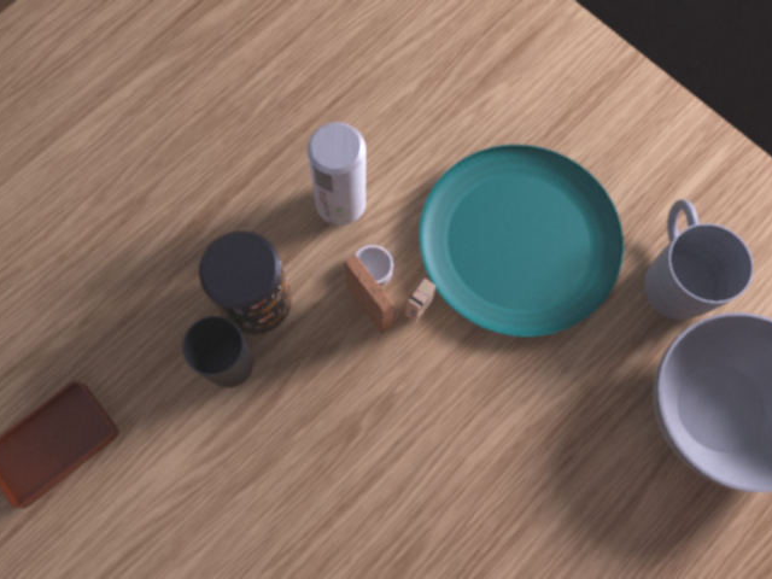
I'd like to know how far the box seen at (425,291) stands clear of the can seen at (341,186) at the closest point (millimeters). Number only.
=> 104
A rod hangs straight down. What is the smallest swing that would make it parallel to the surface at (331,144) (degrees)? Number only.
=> 90
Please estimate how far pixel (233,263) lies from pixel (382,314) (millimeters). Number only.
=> 143
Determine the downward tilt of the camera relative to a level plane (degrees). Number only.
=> 74
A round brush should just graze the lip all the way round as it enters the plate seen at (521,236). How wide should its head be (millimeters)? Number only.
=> 208
